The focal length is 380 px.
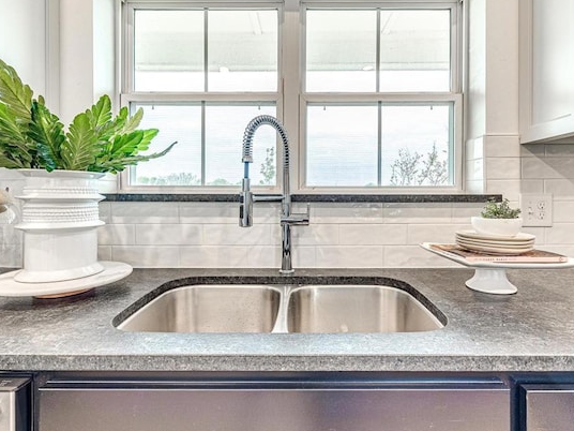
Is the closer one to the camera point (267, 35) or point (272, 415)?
point (272, 415)

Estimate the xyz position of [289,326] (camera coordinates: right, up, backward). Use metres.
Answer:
(0.01, -0.33, -1.15)

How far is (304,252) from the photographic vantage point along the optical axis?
1.36m

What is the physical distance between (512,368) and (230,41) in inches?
58.7

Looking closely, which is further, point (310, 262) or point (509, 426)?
point (310, 262)

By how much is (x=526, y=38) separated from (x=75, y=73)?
1.61m

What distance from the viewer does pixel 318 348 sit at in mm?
666

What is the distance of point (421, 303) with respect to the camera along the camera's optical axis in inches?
40.8

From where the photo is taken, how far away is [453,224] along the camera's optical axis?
134 centimetres

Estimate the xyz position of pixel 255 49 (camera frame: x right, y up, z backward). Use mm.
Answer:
(-130, 684, -1571)

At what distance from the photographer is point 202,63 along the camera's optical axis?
62.5 inches

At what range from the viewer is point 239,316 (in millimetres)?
1227

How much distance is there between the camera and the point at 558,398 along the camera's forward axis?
64cm

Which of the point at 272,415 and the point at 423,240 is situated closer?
the point at 272,415

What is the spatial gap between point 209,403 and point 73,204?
2.02ft

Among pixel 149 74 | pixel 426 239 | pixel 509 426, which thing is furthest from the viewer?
pixel 149 74

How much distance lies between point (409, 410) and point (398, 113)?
1.20m

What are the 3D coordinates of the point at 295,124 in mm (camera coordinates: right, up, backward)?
(33, 363, -1528)

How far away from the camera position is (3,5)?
113cm

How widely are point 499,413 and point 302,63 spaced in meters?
1.35

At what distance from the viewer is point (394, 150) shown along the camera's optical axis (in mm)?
1557

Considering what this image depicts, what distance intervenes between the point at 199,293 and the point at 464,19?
1.46 meters

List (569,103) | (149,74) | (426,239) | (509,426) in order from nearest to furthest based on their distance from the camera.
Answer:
(509,426), (569,103), (426,239), (149,74)
